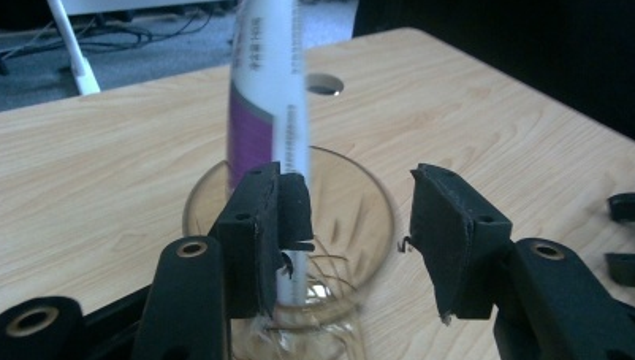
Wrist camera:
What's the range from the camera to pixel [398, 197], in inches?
11.2 inches
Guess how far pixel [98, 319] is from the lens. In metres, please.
0.061 metres
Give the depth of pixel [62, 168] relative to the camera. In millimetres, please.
261 millimetres
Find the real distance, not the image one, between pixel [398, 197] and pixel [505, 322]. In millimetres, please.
212 millimetres
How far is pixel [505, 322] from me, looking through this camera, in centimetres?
7.3 centimetres
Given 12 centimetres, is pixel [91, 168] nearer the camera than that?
no
